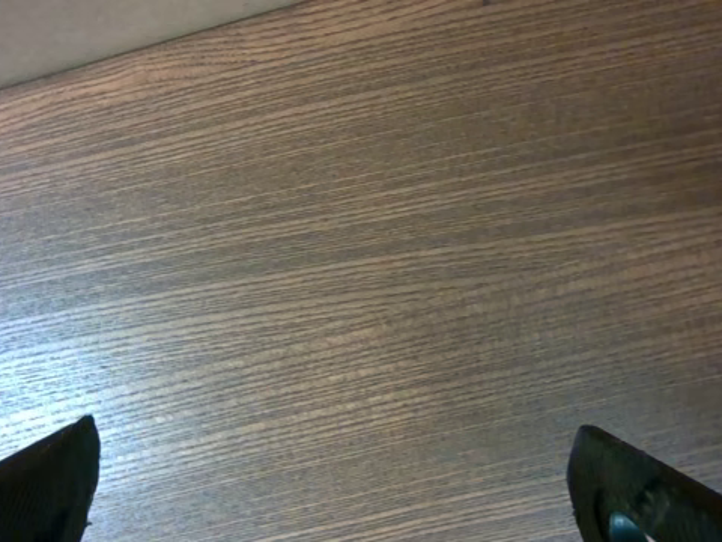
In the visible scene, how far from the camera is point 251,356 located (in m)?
0.197

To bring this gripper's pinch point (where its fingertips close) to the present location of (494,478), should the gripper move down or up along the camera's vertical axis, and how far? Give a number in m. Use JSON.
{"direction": "down", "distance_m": 0.046}

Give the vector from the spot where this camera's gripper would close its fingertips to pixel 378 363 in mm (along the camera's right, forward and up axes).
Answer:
(12, 103, -3)

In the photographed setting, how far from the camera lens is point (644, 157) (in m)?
0.208

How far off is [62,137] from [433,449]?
0.206 m

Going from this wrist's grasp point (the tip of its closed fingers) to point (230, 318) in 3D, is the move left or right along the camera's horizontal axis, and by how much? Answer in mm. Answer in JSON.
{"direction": "left", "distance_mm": 48}

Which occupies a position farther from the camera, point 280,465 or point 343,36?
point 343,36

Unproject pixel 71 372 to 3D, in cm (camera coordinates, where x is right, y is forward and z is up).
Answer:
(-12.0, 19.5, -4.2)

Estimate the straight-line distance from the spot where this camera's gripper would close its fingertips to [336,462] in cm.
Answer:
10.7

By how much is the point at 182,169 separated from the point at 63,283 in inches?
2.75

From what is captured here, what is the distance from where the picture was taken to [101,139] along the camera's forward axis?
0.206 m

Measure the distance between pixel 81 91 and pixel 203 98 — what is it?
0.056 meters

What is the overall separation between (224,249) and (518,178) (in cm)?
12.6

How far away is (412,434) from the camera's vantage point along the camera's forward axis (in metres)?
0.194

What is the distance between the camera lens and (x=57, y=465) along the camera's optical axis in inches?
3.10

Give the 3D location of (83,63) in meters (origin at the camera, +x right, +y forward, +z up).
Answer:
(-0.124, 0.210, 0.093)

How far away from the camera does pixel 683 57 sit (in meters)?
0.214

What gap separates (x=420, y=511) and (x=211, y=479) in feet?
0.274

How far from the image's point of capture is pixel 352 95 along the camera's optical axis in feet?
0.689

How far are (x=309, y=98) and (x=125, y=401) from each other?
148mm

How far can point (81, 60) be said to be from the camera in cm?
20.9

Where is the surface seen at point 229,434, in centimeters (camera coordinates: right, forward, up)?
(-5.3, 19.4, -6.6)

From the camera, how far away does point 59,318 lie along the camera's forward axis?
198mm
